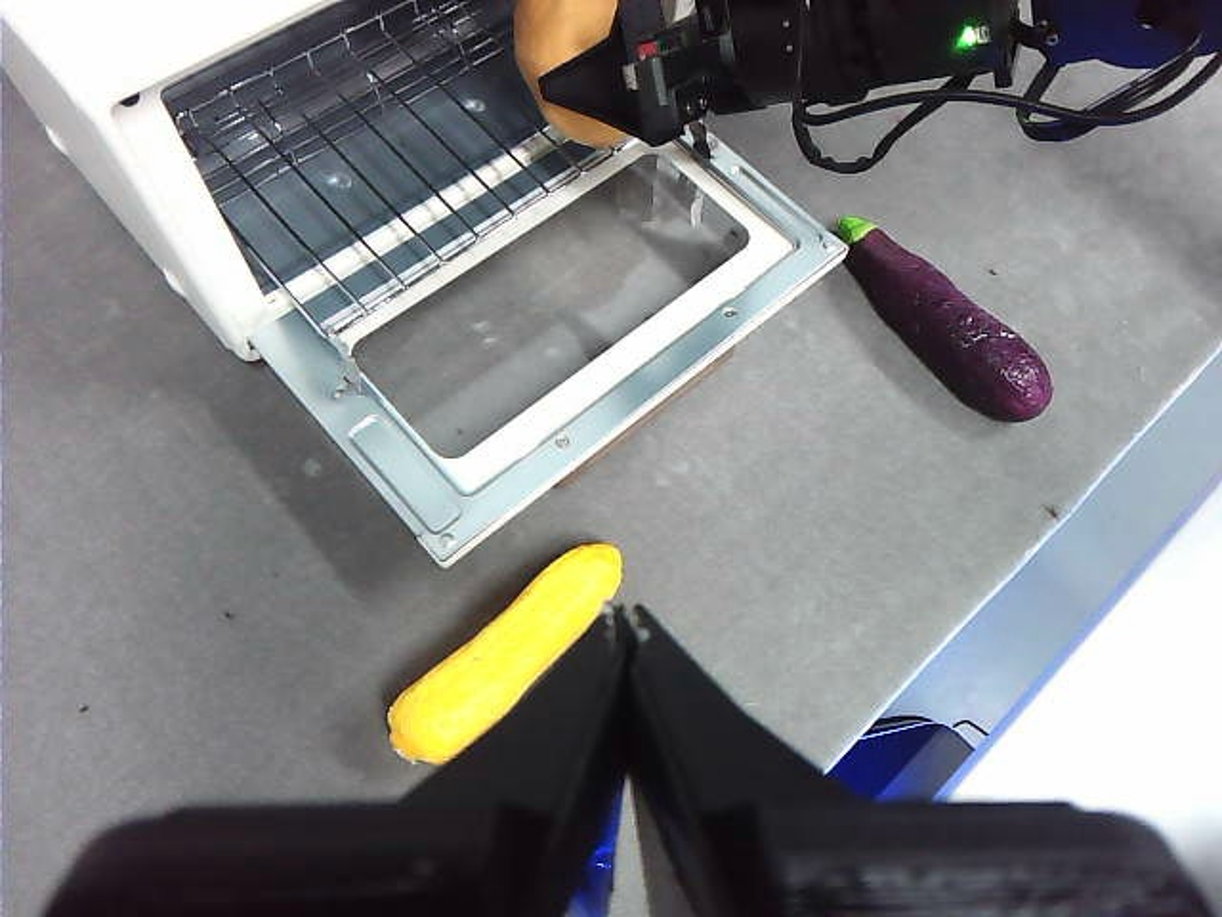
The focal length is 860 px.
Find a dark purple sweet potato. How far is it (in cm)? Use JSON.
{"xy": [949, 325], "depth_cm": 49.0}
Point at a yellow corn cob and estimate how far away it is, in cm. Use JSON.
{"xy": [503, 652], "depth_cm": 39.1}
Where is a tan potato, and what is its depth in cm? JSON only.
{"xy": [558, 58], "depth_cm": 42.1}
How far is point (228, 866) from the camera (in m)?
0.052
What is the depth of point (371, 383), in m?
0.443
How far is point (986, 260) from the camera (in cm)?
55.3
